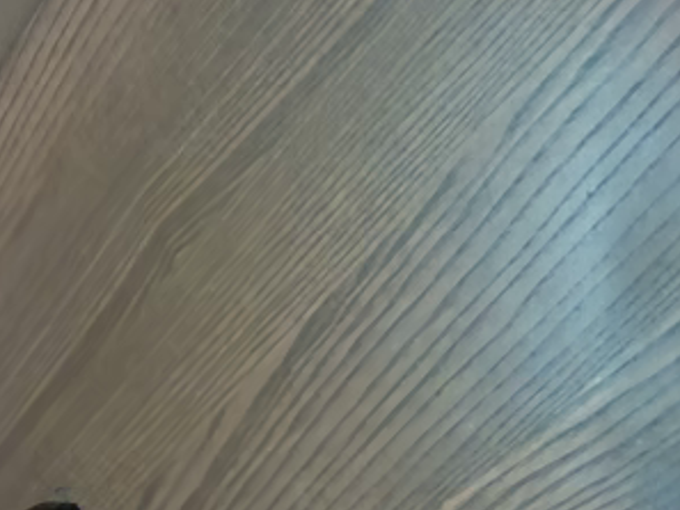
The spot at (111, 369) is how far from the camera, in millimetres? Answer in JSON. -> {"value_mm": 472}
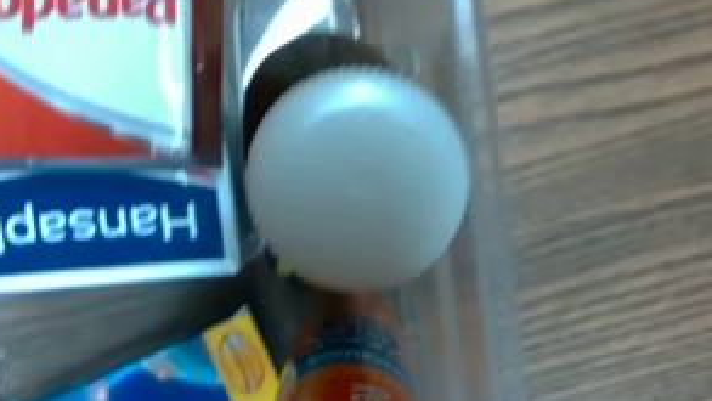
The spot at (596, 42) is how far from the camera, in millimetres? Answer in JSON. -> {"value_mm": 218}
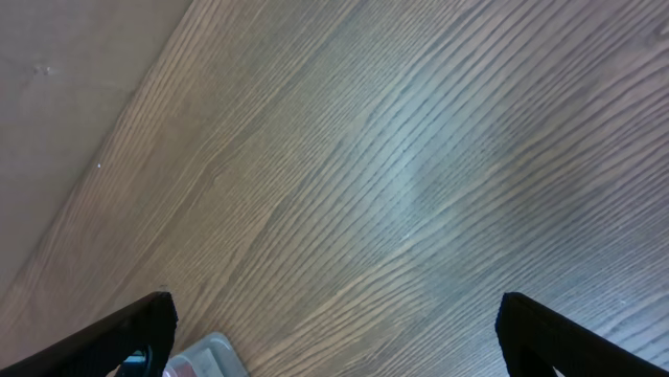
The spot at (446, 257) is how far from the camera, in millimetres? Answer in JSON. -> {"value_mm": 336}
